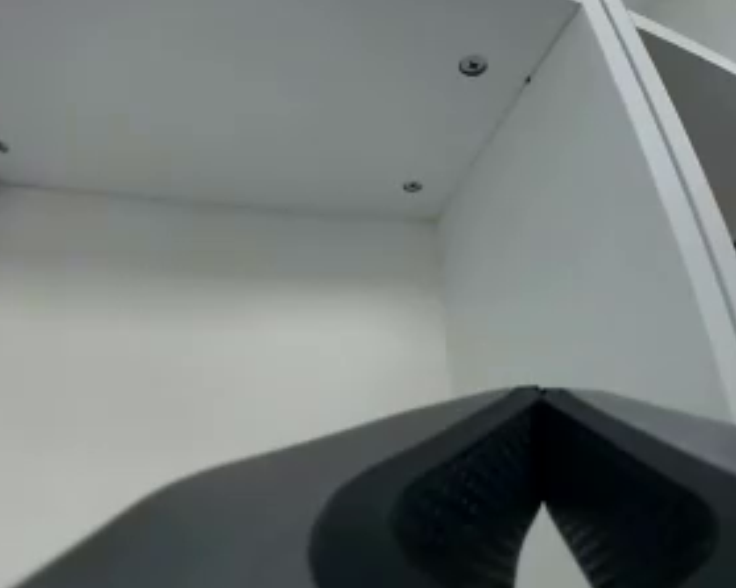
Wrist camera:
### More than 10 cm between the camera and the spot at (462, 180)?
Yes

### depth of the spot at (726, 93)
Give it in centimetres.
About 16 cm

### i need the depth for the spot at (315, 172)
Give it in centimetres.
About 28 cm

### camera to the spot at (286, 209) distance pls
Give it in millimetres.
About 333 mm

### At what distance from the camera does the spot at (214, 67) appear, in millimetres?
About 191 mm

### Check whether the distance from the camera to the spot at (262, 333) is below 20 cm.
No

